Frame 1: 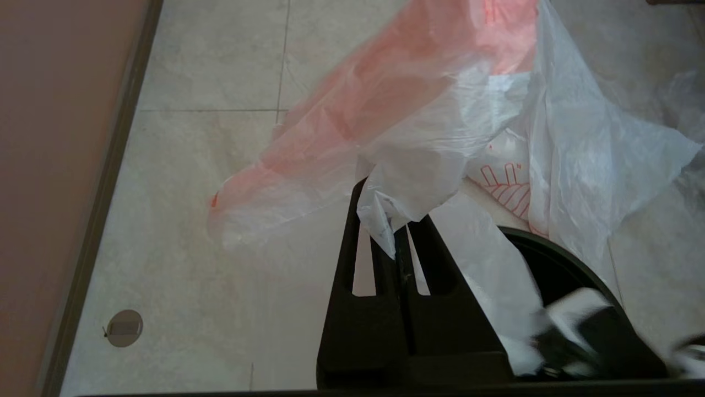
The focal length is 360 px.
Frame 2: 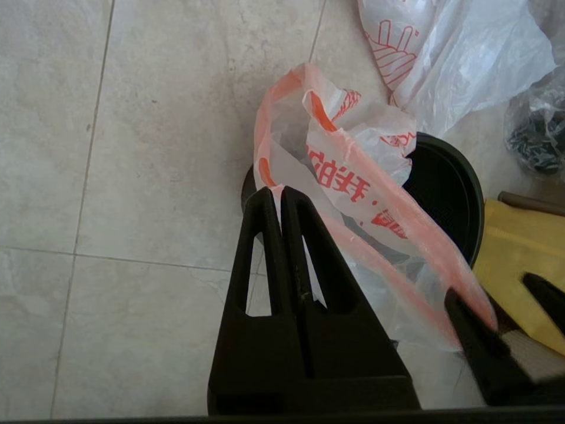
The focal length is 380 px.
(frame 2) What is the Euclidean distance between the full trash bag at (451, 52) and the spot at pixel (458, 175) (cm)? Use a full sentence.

The vector from the full trash bag at (451, 52) to the spot at pixel (458, 175) has a length of 27.4 centimeters.

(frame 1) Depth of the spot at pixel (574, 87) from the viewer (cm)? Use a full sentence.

The z-distance from the camera to the spot at pixel (574, 87) is 58.4 centimeters.

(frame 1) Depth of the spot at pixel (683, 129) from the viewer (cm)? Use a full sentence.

In camera coordinates, the spot at pixel (683, 129) has a depth of 63.8 centimeters.

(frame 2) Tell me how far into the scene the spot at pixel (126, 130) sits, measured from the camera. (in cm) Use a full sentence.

The picture puts the spot at pixel (126, 130) at a depth of 55.0 centimeters.

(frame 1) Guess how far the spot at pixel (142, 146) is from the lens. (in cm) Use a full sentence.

Relative to the camera, the spot at pixel (142, 146) sits at a depth of 73.1 centimeters.

